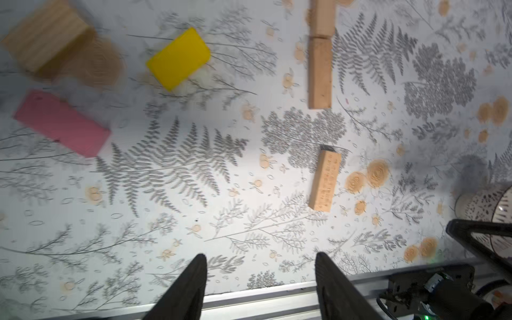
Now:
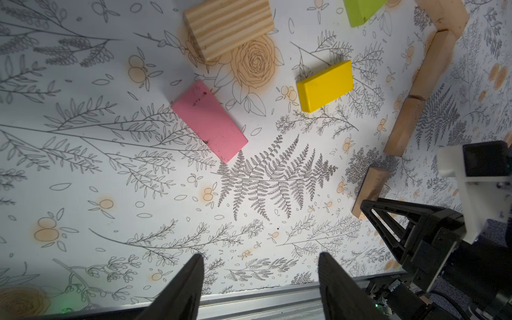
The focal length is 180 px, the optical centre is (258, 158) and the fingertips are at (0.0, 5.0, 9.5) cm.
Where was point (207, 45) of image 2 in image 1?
[27, 59]
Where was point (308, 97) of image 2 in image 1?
[158, 74]
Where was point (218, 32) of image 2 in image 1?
[33, 47]
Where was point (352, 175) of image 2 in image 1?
[275, 144]
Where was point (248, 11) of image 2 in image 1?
[56, 21]
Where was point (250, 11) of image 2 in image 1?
[58, 21]
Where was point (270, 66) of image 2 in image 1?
[115, 61]
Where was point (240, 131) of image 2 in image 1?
[102, 126]
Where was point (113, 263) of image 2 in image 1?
[20, 273]
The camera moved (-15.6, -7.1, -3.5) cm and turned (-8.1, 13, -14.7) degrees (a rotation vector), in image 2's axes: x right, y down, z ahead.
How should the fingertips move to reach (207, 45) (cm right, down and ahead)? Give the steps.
In image 1: (27, 59)
Lens distortion: small
With the camera's turn undone = (27, 59) rotated by (8.1, -13, 14.7) degrees = (-124, -142)
Disparity in x = -124 − 207 = -331 px
Pixels from centre = -124 − 258 = -382 px
Depth = (focal length × move right − pixels from centre × move ahead) ÷ disparity = (180 × (-15.6) − (-382) × (-3.5)) ÷ (-331) = (-2808 − 1337) ÷ (-331) = -4145 ÷ (-331) = 12.5 cm
Right of the camera ≈ -3.6 cm
Down from the camera ≈ -7.4 cm
From the fingertips = (right, down, depth) − fingertips = (-3.6, -7.4, 12.5) − (0.0, 5.0, 9.5) = (-3.6, -12.4, 3.0) cm
Is that point where the fingertips would close? no
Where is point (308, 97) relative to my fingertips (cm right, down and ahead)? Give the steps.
In image 1: (158, 74)
Lens distortion: small
With the camera's turn undone = (158, 74) rotated by (8.1, -13, 14.7) degrees = (119, -14)
Disparity in x = 119 − 308 = -189 px
Pixels from centre = 119 − 258 = -139 px
Depth = (focal length × move right − pixels from centre × move ahead) ÷ disparity = (180 × (-15.6) − (-139) × (-3.5)) ÷ (-189) = (-2808 − 486.5) ÷ (-189) = -3294.5 ÷ (-189) = 17.4 cm
Right of the camera ≈ 4.9 cm
Down from the camera ≈ -5.6 cm
From the fingertips = (right, down, depth) − fingertips = (4.9, -5.6, 17.4) − (0.0, 5.0, 9.5) = (4.9, -10.6, 7.9) cm
Is that point where the fingertips would close? no
